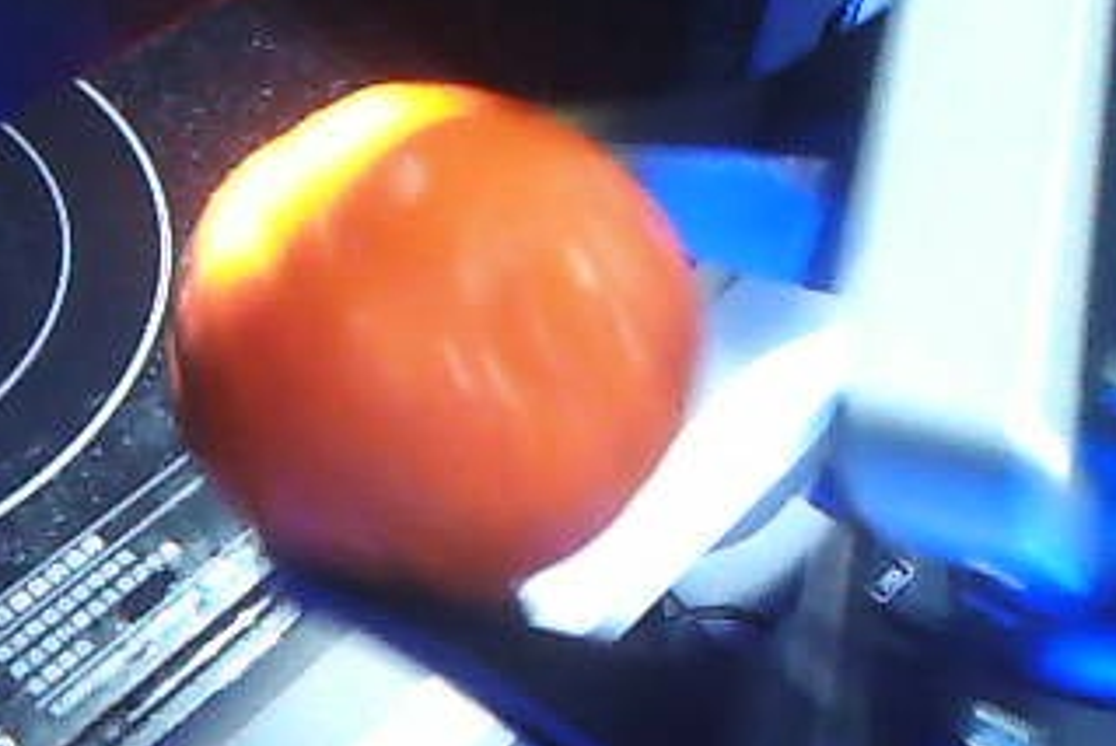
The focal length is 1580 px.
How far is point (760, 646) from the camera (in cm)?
20.3
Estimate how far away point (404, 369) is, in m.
0.21
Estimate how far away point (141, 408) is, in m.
0.33
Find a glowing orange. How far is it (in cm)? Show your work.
Pixel: (439, 309)
Opposite edges: (183, 278), (688, 395)
Size in the image = √((688 - 183)² + (395 - 278)²) = 518 px
Real size ≈ 7.3 cm
Distance = focal length × real size / size in the image = 1580 × 7.3 / 518 = 22.3 cm
